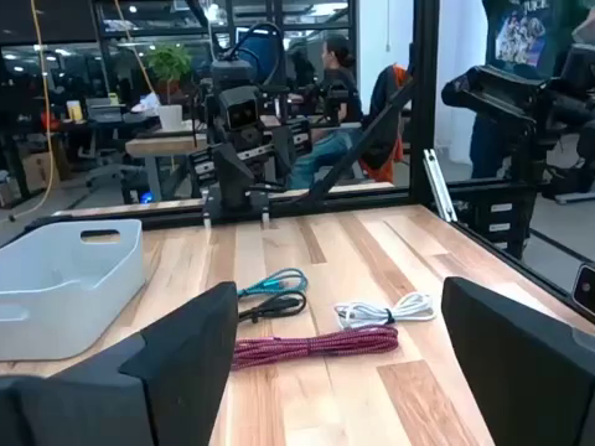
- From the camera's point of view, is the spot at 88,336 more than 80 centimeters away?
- No
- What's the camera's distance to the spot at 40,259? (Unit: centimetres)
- Maybe 51.6 centimeters.
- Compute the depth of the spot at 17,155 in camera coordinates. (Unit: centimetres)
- Maybe 395.9 centimeters.
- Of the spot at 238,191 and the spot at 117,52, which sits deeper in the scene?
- The spot at 117,52 sits farther back.
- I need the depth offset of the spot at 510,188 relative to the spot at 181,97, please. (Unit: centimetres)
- I'd say -130.6 centimeters.
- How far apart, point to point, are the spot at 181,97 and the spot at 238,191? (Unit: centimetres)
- It's about 157.6 centimeters.
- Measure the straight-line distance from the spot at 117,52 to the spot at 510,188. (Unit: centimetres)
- Just about 422.5 centimeters.
